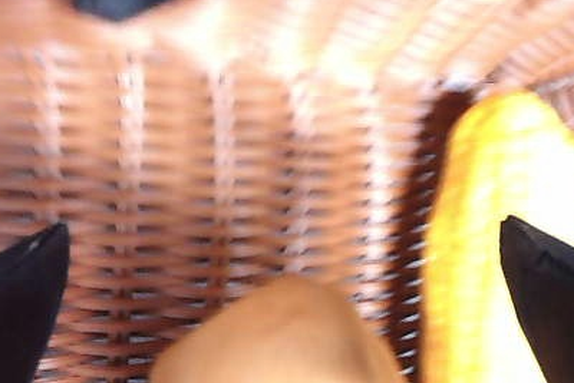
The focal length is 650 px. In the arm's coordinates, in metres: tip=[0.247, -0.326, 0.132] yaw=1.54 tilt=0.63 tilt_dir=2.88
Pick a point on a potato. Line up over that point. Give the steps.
Potato: at (277, 373)
Where the gripper would land: (252, 252)
Error right in the picture ≈ -0.002 m
Error up in the picture ≈ -0.025 m
Picture right, in the arm's axes = (cos(yaw), sin(yaw)) = (cos(1.54), sin(1.54)) = (0.031, 1.000)
Picture up, in the arm's axes = (-sin(yaw), cos(yaw)) = (-1.000, 0.031)
Move = error right × picture right + error up × picture up = -0.002 × (0.031, 1.000) + (-0.025) × (-1.000, 0.031) = (0.025, -0.003) m
New position = tip + move = (0.247, -0.326) + (0.025, -0.003) = (0.272, -0.329) m
Length of the move = √(0.025² + (-0.003)²) = 0.025 m
Lined up before the move (within 0.02 m)? 0.025 ≥ 0.02, so no
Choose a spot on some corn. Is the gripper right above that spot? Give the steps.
Corn: at (507, 164)
Where the gripper would land: (252, 252)
Error right in the picture ≈ 0.077 m
Error up in the picture ≈ 0.026 m
Picture right, in the arm's axes = (cos(yaw), sin(yaw)) = (cos(1.54), sin(1.54)) = (0.031, 1.000)
Picture up, in the arm's axes = (-sin(yaw), cos(yaw)) = (-1.000, 0.031)
Move = error right × picture right + error up × picture up = 0.077 × (0.031, 1.000) + 0.026 × (-1.000, 0.031) = (-0.024, 0.078) m
New position = tip + move = (0.247, -0.326) + (-0.024, 0.078) = (0.223, -0.248) m
Length of the move = √((-0.024)² + 0.078²) = 0.082 m
Lined up (within 0.02 m)? 0.082 ≥ 0.02, so no
